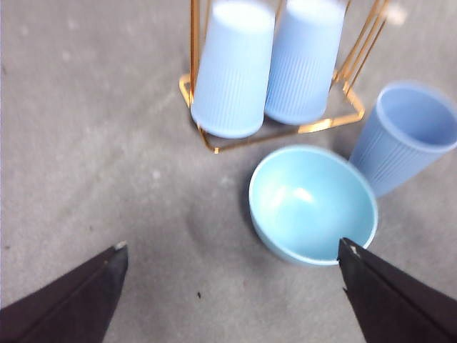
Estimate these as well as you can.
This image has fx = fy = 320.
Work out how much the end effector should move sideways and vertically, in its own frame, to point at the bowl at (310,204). right: 3.2 inches, down: 3.2 inches
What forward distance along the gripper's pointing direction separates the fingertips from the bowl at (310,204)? about 8.1 inches
